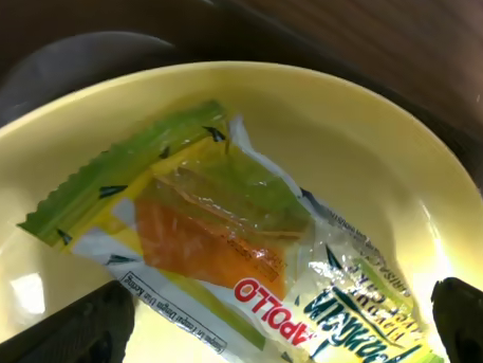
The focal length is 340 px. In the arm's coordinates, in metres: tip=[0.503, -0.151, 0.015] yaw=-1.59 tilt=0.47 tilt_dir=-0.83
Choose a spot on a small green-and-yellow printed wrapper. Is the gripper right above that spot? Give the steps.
Small green-and-yellow printed wrapper: at (225, 239)
Where the gripper would land: (274, 293)
Error right in the image ≈ -0.013 m
Error up in the image ≈ 0.018 m
Image right, in the arm's axes = (cos(yaw), sin(yaw)) = (cos(-1.59), sin(-1.59)) = (-0.019, -1.000)
Image up, in the arm's axes = (-sin(yaw), cos(yaw)) = (1.000, -0.019)
Move = error right × image right + error up × image up = -0.013 × (-0.019, -1.000) + 0.018 × (1.000, -0.019) = (0.018, 0.013) m
Target = tip + move = (0.503, -0.151) + (0.018, 0.013) = (0.521, -0.138) m
Length of the move = √(0.018² + 0.013²) = 0.022 m
Lined up (within 0.02 m)? 0.022 ≥ 0.02, so no
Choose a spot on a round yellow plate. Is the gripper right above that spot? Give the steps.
Round yellow plate: at (404, 176)
Where the gripper would land: (274, 293)
Error right in the image ≈ 0.044 m
Error up in the image ≈ 0.032 m
Image right, in the arm's axes = (cos(yaw), sin(yaw)) = (cos(-1.59), sin(-1.59)) = (-0.019, -1.000)
Image up, in the arm's axes = (-sin(yaw), cos(yaw)) = (1.000, -0.019)
Move = error right × image right + error up × image up = 0.044 × (-0.019, -1.000) + 0.032 × (1.000, -0.019) = (0.031, -0.045) m
Target = tip + move = (0.503, -0.151) + (0.031, -0.045) = (0.534, -0.196) m
Length of the move = √(0.031² + (-0.045)²) = 0.055 m
Lined up (within 0.02 m)? 0.055 ≥ 0.02, so no
